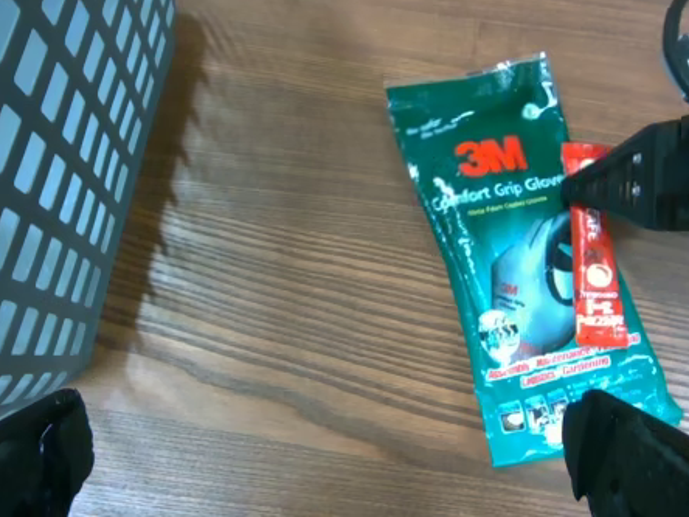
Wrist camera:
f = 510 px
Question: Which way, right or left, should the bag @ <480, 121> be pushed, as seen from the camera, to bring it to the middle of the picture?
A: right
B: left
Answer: B: left

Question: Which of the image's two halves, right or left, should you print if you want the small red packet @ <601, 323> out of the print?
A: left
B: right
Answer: A: left

